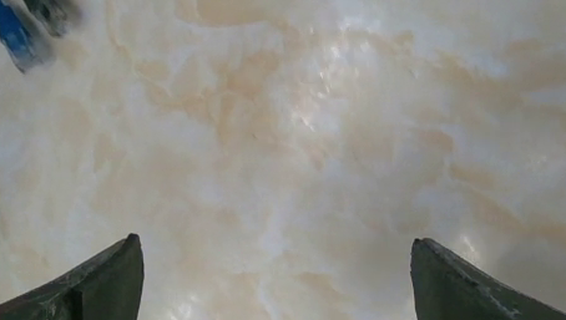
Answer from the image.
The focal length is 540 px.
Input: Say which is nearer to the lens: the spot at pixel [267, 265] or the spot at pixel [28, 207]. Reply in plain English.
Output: Checking the spot at pixel [267, 265] against the spot at pixel [28, 207], the one with less depth is the spot at pixel [267, 265].
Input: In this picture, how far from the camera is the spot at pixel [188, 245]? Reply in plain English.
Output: The distance from the camera to the spot at pixel [188, 245] is 0.236 m.
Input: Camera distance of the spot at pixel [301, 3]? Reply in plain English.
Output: Relative to the camera, the spot at pixel [301, 3] sits at a depth of 0.203 m.
